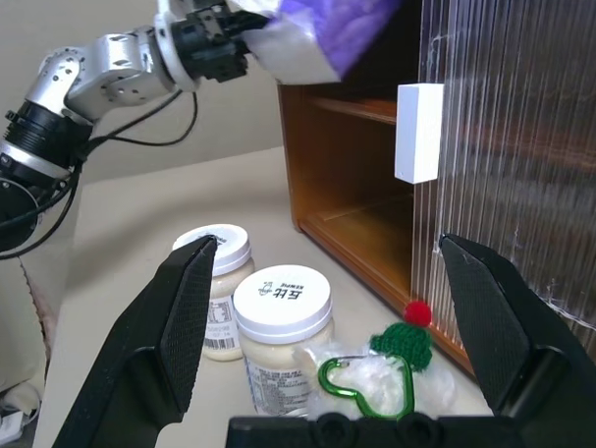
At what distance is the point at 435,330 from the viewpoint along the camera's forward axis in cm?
27.0

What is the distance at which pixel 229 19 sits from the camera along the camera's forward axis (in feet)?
1.028

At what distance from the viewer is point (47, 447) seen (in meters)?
0.236

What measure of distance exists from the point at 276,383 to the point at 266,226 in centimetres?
29.3

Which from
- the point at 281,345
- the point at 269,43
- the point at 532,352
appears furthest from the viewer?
the point at 269,43

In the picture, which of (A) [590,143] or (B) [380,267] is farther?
(B) [380,267]

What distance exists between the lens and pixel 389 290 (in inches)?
12.31

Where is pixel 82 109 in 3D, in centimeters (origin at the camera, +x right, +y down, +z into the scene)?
(-19.0, -10.1, 33.7)

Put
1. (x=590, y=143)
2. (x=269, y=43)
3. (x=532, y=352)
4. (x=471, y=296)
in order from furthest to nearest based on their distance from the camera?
(x=269, y=43)
(x=590, y=143)
(x=471, y=296)
(x=532, y=352)

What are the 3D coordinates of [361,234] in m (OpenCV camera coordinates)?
(0.066, 0.011, 0.400)

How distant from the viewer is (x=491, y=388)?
79 millimetres

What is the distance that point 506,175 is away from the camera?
19.2 centimetres

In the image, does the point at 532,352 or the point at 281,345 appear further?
the point at 281,345

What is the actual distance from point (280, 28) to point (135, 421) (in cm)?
29.1

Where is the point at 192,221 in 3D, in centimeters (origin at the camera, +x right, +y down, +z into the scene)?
(-14.0, -0.3, 51.3)

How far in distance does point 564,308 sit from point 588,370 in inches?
5.68

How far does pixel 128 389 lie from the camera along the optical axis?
6.5 centimetres

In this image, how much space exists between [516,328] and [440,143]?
170 mm

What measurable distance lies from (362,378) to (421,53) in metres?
0.176

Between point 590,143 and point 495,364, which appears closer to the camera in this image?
point 495,364

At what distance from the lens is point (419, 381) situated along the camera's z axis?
164 millimetres

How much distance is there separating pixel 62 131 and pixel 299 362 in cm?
30.1

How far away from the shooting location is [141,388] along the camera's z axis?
0.226 feet
